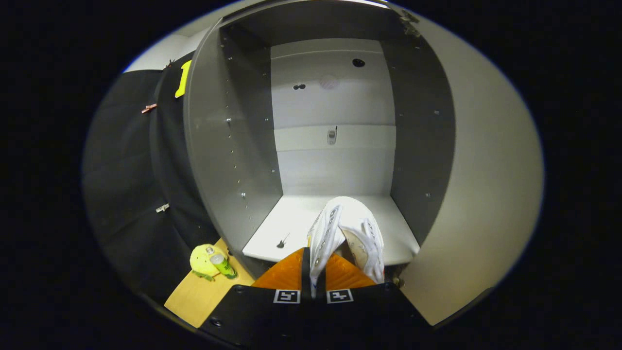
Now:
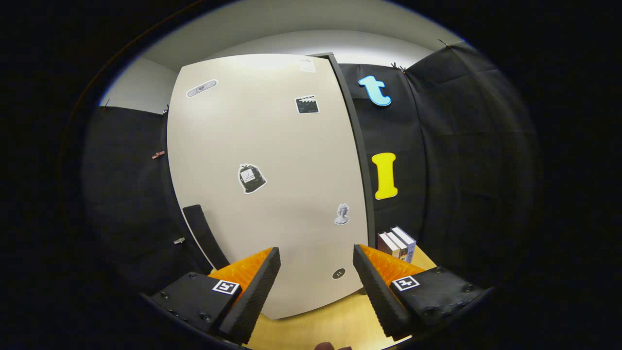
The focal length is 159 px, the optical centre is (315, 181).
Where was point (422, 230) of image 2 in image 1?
hidden
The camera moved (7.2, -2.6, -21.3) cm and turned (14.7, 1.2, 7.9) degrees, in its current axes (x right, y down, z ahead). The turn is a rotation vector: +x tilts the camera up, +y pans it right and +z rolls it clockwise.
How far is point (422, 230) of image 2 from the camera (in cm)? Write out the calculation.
Same point in image 1: hidden, so can't triangulate
Depth ≈ 86.3 cm
